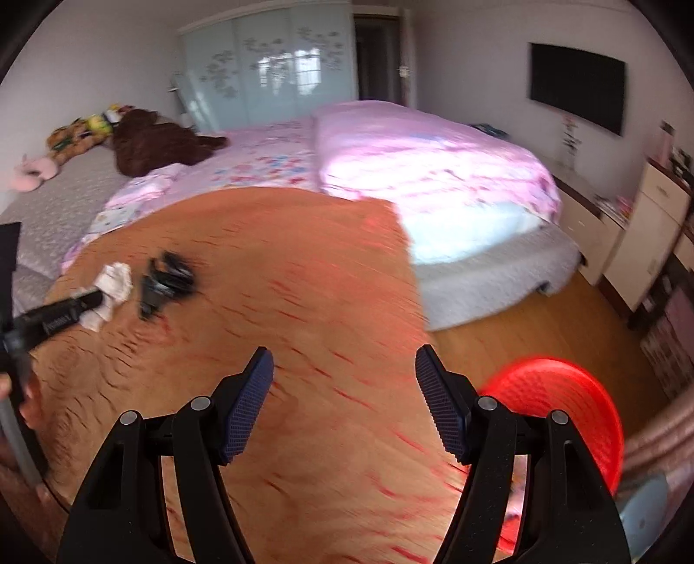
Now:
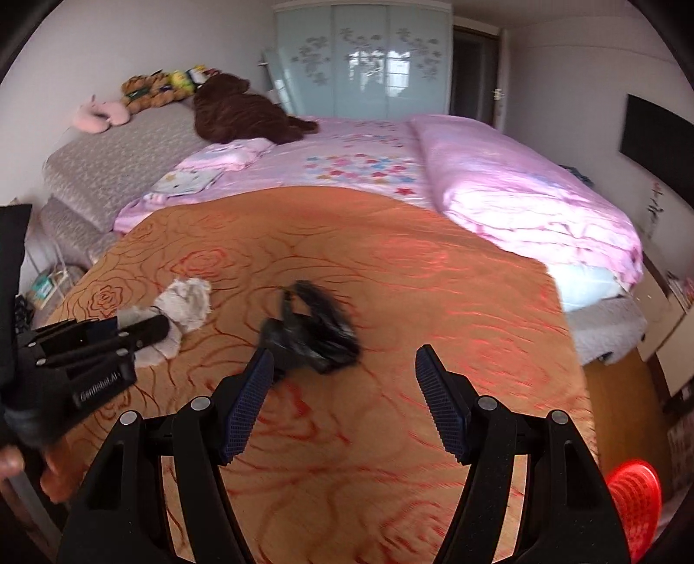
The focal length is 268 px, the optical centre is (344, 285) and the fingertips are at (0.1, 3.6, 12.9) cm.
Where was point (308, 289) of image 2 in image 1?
[167, 255]
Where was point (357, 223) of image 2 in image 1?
[233, 210]
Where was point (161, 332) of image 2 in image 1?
[98, 300]
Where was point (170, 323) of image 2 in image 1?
[104, 295]
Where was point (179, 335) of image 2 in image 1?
[111, 303]
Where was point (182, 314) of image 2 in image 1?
[111, 288]
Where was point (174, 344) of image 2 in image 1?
[108, 310]
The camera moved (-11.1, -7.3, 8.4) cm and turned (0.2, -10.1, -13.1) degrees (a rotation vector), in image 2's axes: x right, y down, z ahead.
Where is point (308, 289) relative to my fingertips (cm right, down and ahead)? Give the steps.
In image 1: (167, 255)
Lens distortion: too large to triangulate
Depth by eye ≈ 17.9 cm
Right of the camera = (x - centre x) × depth / focal length = (308 - 344) × 17.9 / 268 = -2.4 cm
Down from the camera = (y - centre y) × depth / focal length = (289 - 285) × 17.9 / 268 = 0.3 cm
Offset = (right, down, depth) - fingertips = (-2.4, 0.3, 17.9) - (0.1, 3.6, 12.9) = (-2.5, -3.3, 5.0) cm
Between the fingers? no
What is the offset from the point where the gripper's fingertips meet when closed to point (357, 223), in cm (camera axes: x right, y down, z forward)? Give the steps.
In image 1: (233, 210)
Lens distortion: too large to triangulate
Depth by eye ≈ 33.5 cm
Right of the camera ≈ 1.6 cm
Down from the camera ≈ -8.0 cm
Offset = (right, down, depth) - fingertips = (1.6, -8.0, 33.5) - (0.1, 3.6, 12.9) = (1.5, -11.6, 20.6) cm
Between the fingers? no
